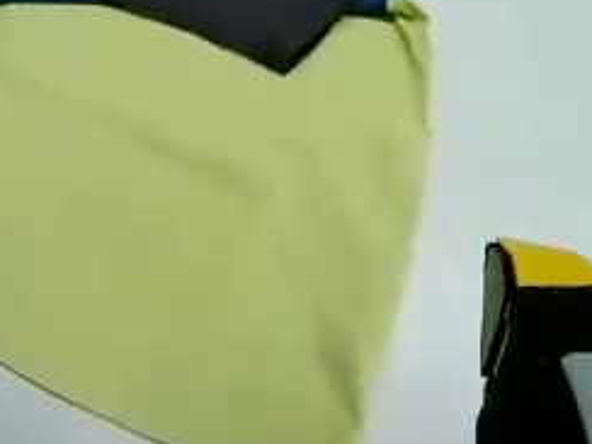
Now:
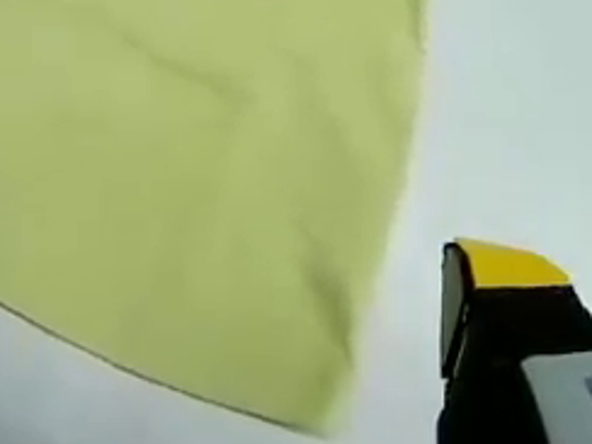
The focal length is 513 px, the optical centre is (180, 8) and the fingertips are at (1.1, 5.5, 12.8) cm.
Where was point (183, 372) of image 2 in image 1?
[198, 438]
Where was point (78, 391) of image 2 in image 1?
out of view
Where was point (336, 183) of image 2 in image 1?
[344, 264]
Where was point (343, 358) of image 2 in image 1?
[353, 424]
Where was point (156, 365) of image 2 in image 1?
[172, 432]
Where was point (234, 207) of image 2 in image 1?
[248, 291]
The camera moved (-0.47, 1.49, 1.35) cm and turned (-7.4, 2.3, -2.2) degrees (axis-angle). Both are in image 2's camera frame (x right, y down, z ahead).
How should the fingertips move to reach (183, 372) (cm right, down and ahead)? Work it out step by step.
In image 1: (198, 438)
Lens distortion: too large to triangulate
Depth by eye ≈ 14.2 cm
Right of the camera ≈ 0.1 cm
Down from the camera ≈ 12.3 cm
Offset = (right, down, depth) - fingertips = (0.1, 12.3, 14.2) - (1.1, 5.5, 12.8) = (-1.0, 6.8, 1.4) cm
Between the fingers? no
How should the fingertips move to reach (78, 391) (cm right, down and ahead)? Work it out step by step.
In image 1: out of view, so can't triangulate
Depth by eye ≈ 14.1 cm
Right of the camera ≈ -3.6 cm
Down from the camera ≈ 13.5 cm
Offset = (right, down, depth) - fingertips = (-3.6, 13.5, 14.1) - (1.1, 5.5, 12.8) = (-4.7, 8.0, 1.3) cm
Between the fingers? no
